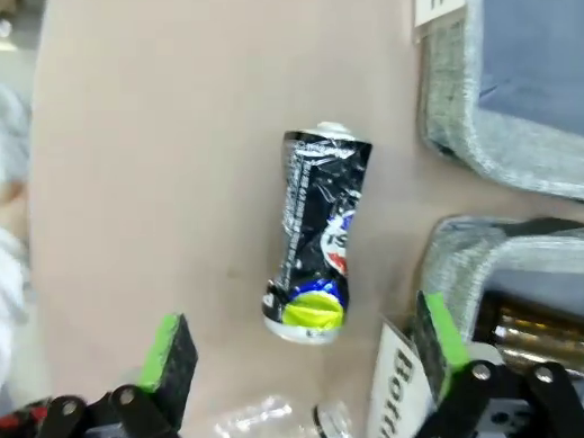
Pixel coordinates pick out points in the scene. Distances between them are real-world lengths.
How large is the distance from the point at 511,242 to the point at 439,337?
0.380 feet

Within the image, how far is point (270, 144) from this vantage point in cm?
28.1

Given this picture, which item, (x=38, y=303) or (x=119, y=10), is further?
(x=38, y=303)

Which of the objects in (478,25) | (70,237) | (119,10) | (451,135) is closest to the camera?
(478,25)

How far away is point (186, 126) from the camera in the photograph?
0.932 feet

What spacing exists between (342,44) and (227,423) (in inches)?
12.66

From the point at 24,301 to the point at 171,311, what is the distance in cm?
16.6

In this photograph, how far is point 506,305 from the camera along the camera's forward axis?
24.7 cm

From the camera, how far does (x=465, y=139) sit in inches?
7.35

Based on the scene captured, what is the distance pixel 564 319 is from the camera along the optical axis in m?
0.247

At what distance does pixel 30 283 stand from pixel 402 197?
1.099 feet

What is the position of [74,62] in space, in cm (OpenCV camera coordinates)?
(-17.6, -12.7, 28.2)

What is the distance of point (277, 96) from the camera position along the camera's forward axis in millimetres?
275

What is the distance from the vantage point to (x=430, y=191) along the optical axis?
0.911 ft

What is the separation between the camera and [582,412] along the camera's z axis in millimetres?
71

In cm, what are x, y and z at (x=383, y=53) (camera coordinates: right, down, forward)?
(6.4, -11.5, 26.3)

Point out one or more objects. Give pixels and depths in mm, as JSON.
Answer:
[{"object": "dark blue-black crushed can", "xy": [317, 228], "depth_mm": 239}]

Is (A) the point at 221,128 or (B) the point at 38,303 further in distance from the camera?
(B) the point at 38,303
